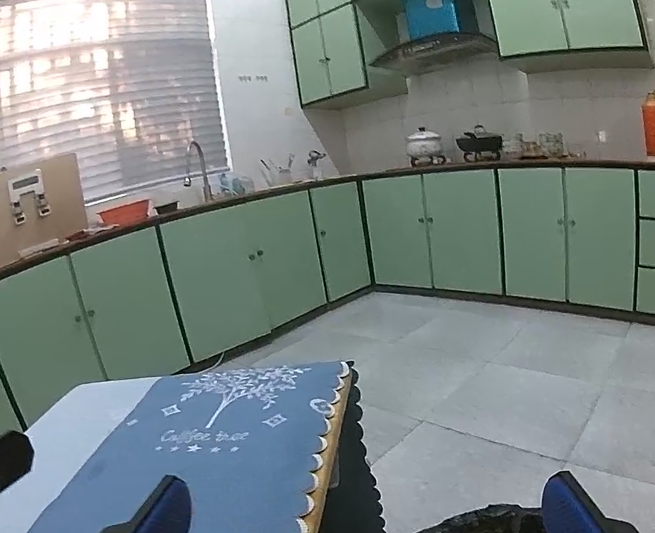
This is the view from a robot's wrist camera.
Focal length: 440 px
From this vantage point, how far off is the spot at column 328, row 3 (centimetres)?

272.3 centimetres

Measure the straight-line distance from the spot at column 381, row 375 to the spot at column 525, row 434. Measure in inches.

27.1 inches

